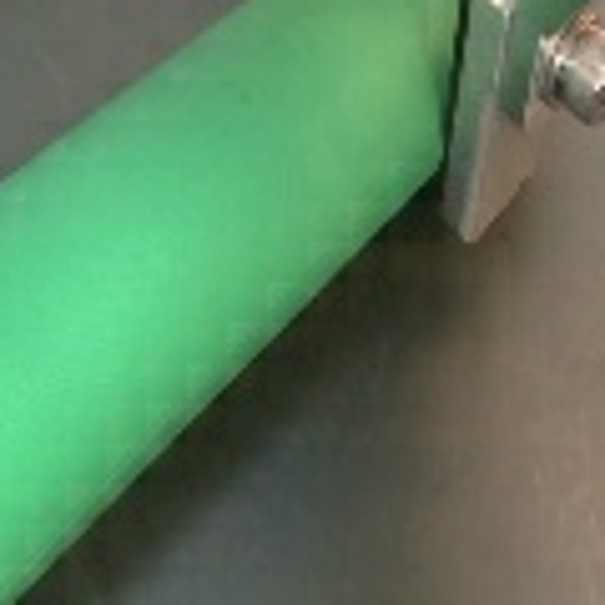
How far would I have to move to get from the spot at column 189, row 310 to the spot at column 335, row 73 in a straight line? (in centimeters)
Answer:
Around 3.9 cm, point to point.
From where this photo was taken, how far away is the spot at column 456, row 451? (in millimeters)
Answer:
Roughly 137 mm.
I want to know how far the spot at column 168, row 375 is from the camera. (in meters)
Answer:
The depth is 0.115 m.
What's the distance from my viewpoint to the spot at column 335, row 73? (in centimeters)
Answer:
I'd say 12.9 cm.
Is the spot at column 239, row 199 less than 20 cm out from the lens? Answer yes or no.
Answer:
Yes
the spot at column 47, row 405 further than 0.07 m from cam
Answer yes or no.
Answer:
Yes
